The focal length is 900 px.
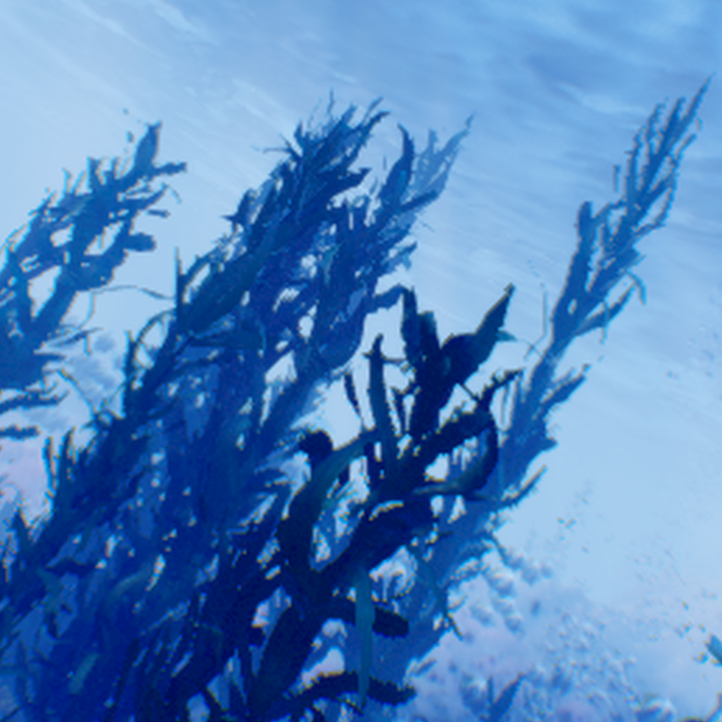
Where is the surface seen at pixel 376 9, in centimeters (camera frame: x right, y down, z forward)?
(35, -773, 1858)

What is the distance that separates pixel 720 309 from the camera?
983 inches

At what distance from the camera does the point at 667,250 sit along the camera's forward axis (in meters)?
22.9

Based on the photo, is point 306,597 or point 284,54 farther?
point 284,54

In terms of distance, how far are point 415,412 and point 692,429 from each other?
41768 millimetres

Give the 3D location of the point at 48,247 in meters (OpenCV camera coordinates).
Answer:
(-2.92, -1.12, 8.34)

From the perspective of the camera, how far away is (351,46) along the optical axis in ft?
69.8

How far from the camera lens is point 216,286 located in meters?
5.70

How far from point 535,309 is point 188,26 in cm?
1844

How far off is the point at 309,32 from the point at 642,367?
21.4 meters

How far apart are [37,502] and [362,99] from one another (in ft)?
43.7

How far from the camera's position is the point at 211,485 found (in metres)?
6.33

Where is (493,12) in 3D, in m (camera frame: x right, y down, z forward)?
(2.51, -6.62, 16.04)

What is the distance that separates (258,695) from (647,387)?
124ft

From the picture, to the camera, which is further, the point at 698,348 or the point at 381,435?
the point at 698,348

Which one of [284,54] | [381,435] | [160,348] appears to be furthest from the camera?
[284,54]

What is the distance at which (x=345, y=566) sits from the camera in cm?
427

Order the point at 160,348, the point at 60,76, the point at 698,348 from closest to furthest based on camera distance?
1. the point at 160,348
2. the point at 698,348
3. the point at 60,76

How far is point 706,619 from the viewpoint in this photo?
30.0m

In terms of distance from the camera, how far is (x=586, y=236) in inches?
300

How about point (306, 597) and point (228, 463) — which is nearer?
point (306, 597)

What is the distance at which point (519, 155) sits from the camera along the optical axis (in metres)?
22.2

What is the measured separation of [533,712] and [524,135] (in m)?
12.1
